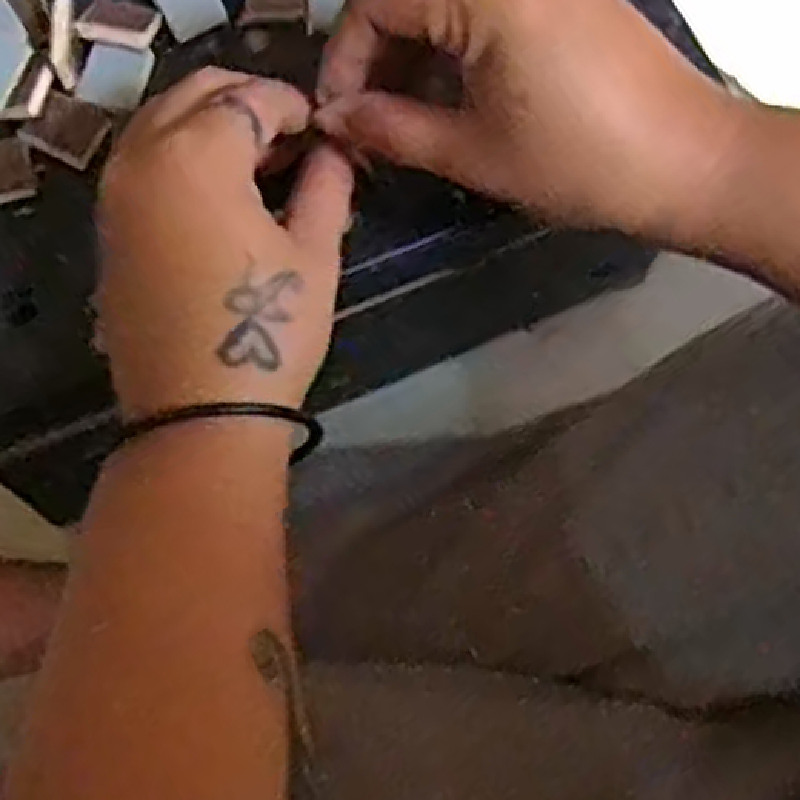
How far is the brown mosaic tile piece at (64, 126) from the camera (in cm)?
37.7
